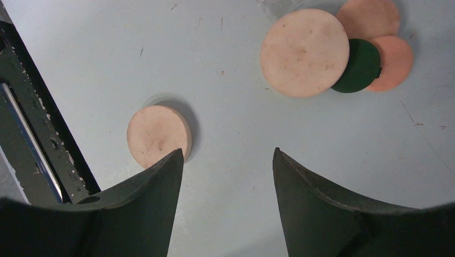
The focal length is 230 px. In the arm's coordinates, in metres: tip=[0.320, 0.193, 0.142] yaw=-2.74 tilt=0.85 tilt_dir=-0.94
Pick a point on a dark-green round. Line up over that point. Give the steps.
Dark-green round: pixel (362, 72)
Where the gripper would land: (255, 135)
Gap right in the picture ≈ 0.105 m
Gap up in the picture ≈ 0.066 m
Picture right, in the arm's axes = (cos(yaw), sin(yaw)) = (cos(-2.74), sin(-2.74)) = (-0.920, -0.391)
Picture up, in the arm's axes = (-sin(yaw), cos(yaw)) = (0.391, -0.920)
Move = gap right · picture right + gap up · picture up = 0.105 · (-0.920, -0.391) + 0.066 · (0.391, -0.920) = (-0.071, -0.102) m
Goal = tip + move = (0.320, 0.193) + (-0.071, -0.102) = (0.249, 0.091) m
Distance to move = √((-0.071)² + (-0.102)²) = 0.124 m
Lined up already (within 0.02 m)? 0.124 ≥ 0.02, so no
